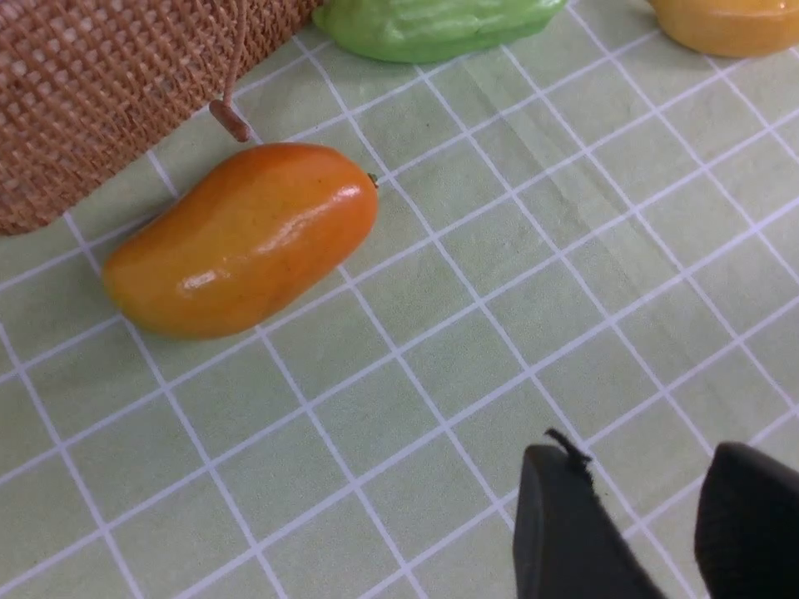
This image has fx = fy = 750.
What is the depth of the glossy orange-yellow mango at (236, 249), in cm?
30.2
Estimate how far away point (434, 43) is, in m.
0.359
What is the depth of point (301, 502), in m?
0.312
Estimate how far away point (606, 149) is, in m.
0.396
